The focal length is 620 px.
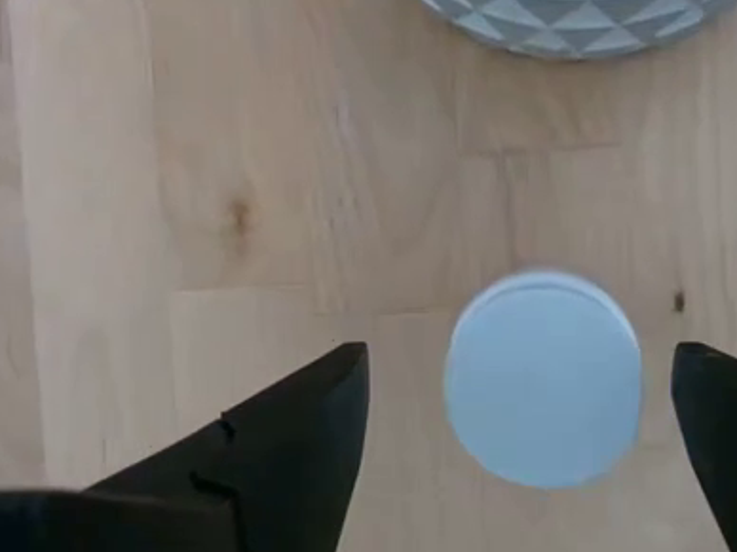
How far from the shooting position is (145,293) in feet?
0.671

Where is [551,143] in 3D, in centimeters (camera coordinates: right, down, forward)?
(5.2, -3.8, 16.9)

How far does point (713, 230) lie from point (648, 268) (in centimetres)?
2.0

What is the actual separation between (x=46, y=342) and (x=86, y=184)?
53mm

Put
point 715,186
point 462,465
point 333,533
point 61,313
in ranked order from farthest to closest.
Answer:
point 61,313
point 462,465
point 715,186
point 333,533

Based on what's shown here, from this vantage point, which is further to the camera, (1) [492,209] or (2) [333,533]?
(1) [492,209]

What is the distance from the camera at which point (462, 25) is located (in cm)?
15.9

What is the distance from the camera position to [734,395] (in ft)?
0.260

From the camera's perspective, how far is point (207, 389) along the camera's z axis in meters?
0.200

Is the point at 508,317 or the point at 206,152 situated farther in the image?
the point at 206,152

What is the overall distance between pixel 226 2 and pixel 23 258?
0.105 metres

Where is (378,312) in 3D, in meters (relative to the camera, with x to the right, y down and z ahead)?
(0.004, 0.011, 0.185)

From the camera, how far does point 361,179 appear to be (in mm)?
185

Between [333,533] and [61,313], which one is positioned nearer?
[333,533]

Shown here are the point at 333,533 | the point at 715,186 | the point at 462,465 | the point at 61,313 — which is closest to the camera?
the point at 333,533

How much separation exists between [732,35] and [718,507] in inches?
5.18

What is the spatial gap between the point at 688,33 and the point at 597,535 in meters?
0.142

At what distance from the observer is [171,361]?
8.00 inches

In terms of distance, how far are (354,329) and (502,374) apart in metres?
0.092

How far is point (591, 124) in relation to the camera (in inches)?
6.54

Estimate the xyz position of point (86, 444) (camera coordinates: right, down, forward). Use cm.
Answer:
(-8.9, 5.4, 21.3)

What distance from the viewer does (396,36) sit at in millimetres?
180

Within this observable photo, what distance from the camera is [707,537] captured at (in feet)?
0.533
